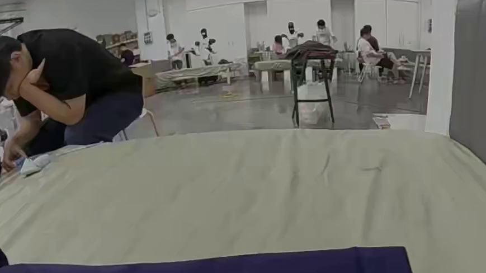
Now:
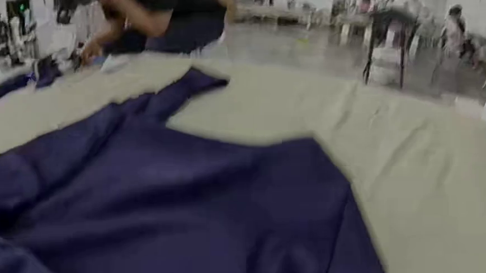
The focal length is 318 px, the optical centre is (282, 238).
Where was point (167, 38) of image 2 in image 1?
[86, 124]
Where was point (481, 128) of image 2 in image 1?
[442, 148]
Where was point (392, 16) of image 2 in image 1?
[309, 51]
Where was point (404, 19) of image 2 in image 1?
[321, 52]
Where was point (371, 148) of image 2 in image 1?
[338, 211]
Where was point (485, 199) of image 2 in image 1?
[484, 236]
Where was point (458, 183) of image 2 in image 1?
[449, 226]
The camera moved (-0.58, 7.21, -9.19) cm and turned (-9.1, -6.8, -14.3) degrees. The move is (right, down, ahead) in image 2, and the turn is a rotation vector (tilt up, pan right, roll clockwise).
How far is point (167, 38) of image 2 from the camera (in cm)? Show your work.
Match in image 1: (86, 124)
Lens distortion: too large to triangulate
Depth by eye ~ 107.0 cm
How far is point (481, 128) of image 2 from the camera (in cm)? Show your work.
Match in image 1: (442, 148)
Lens distortion: too large to triangulate
Depth by eye ~ 67.8 cm
